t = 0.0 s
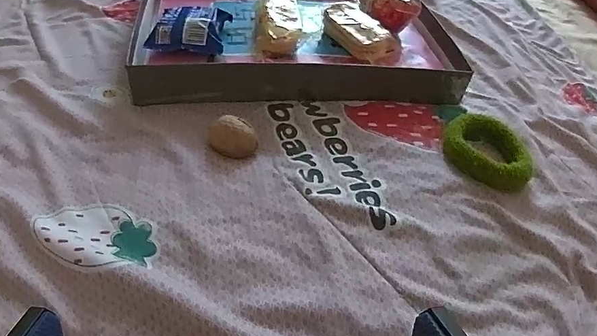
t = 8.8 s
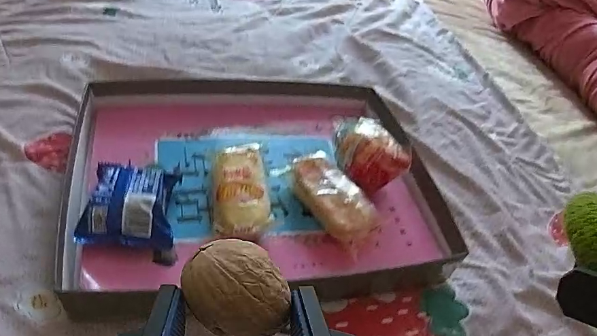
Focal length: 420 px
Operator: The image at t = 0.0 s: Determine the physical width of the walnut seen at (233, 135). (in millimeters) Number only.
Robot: 35
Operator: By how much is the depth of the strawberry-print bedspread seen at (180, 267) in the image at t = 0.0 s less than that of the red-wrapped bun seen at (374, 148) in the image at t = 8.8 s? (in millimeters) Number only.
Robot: 106
